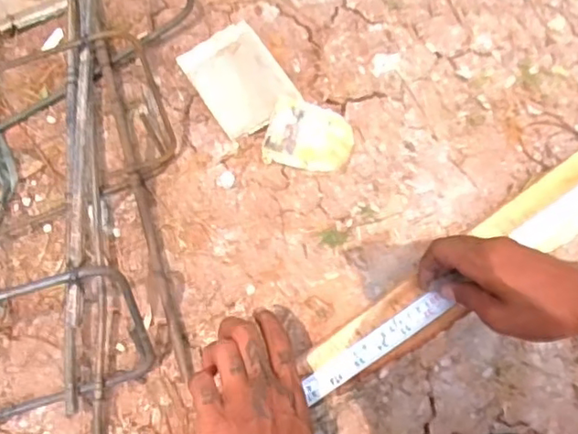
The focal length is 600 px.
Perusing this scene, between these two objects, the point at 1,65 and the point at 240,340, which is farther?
the point at 1,65

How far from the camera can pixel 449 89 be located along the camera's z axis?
65.7cm

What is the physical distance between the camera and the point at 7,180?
61.8cm

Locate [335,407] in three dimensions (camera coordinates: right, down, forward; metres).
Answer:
(0.040, 0.167, 0.523)

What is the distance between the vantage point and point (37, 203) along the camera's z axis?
0.622 m

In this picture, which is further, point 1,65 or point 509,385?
point 1,65

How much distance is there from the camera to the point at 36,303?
60.5cm

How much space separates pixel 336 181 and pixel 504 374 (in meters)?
0.251

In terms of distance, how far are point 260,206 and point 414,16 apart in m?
0.280

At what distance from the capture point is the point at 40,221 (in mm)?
623

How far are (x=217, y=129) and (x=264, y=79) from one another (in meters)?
0.072

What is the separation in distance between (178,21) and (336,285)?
325 millimetres

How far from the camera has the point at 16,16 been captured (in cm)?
63.2

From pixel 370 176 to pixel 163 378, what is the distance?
291 mm

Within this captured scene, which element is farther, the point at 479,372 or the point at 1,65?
the point at 1,65

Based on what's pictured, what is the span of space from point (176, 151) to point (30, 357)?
252 millimetres

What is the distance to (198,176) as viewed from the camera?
23.98 inches

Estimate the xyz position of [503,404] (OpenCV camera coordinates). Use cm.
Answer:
(20.7, 18.0, 57.4)

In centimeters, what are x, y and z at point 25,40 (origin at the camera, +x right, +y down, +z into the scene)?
(-28.6, -19.1, 64.6)

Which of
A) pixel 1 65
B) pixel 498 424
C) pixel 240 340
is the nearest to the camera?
pixel 240 340

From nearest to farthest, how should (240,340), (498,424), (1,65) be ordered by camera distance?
(240,340) → (498,424) → (1,65)

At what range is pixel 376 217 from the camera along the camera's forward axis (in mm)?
609

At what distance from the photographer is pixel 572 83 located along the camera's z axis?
2.211 ft
